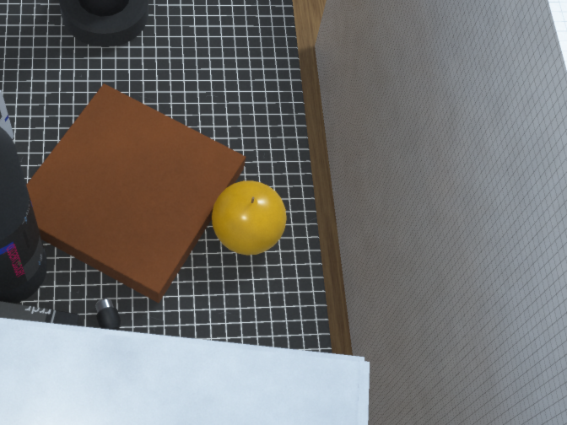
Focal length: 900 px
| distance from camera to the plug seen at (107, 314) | 0.93 metres. |
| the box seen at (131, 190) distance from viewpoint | 0.99 metres. |
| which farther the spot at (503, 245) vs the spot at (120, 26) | The spot at (120, 26). |
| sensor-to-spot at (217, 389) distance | 0.66 metres. |
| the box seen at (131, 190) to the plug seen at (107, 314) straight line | 0.14 metres. |
